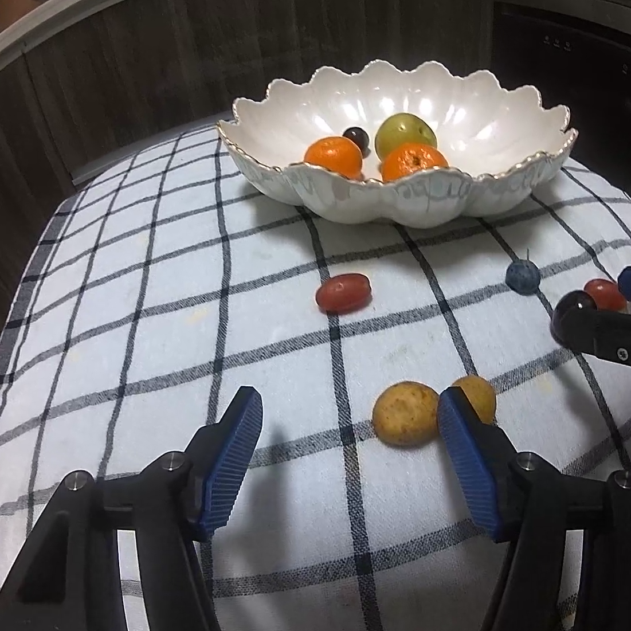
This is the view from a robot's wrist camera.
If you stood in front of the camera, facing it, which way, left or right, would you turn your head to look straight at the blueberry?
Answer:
Left
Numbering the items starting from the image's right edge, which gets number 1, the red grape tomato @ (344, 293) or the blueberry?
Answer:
The blueberry
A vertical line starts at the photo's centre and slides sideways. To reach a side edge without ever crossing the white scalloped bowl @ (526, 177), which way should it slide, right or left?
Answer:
Left
